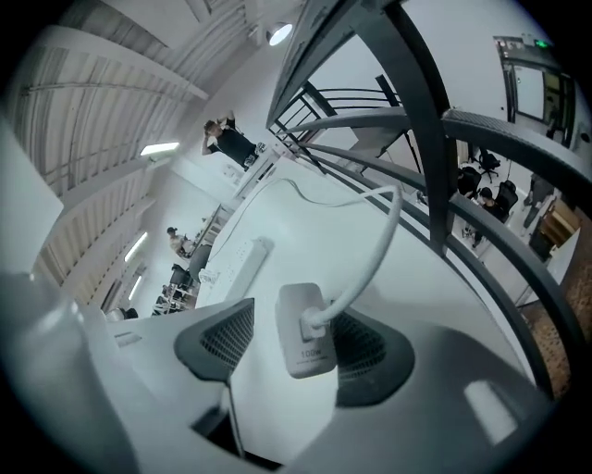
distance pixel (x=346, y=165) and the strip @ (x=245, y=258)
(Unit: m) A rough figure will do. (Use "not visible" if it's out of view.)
3.3
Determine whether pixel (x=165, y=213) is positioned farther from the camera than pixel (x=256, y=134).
Yes
